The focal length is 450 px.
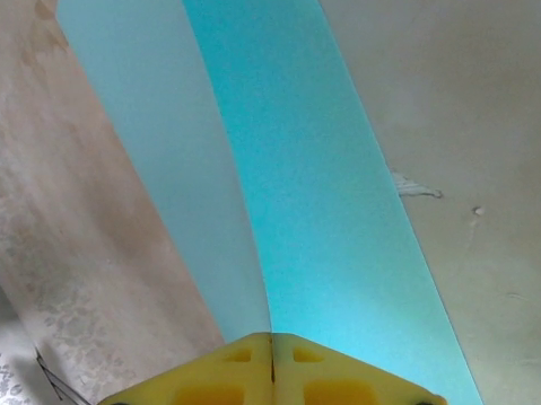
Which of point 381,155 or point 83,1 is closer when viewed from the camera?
point 381,155

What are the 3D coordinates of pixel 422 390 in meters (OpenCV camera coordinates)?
(0.023, 0.029, 0.068)

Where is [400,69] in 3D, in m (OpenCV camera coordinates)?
(0.022, -0.023, 0.075)

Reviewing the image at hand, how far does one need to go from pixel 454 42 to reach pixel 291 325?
0.087 m

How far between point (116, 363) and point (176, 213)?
21.3 centimetres

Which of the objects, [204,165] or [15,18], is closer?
[204,165]

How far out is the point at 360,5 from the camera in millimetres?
75

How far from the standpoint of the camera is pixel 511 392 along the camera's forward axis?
91 millimetres

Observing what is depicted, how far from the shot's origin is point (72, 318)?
352mm

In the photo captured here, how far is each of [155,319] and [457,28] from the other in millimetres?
193

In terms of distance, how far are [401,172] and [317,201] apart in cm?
2.2

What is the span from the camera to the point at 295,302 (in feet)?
0.399

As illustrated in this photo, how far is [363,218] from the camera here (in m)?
0.095

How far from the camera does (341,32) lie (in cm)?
8.0

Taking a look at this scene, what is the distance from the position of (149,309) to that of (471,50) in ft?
0.627

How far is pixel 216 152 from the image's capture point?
12.2cm

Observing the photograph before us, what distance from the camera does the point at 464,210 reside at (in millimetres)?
79

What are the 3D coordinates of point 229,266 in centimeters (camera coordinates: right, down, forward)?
(-1.3, 2.1, 14.5)

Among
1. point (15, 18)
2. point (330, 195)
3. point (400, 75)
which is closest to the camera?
point (400, 75)

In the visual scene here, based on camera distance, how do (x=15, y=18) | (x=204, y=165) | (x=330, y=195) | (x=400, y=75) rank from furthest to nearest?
(x=15, y=18)
(x=204, y=165)
(x=330, y=195)
(x=400, y=75)

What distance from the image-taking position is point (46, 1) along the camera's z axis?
0.492 feet

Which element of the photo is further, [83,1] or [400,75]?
[83,1]

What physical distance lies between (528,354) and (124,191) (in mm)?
143
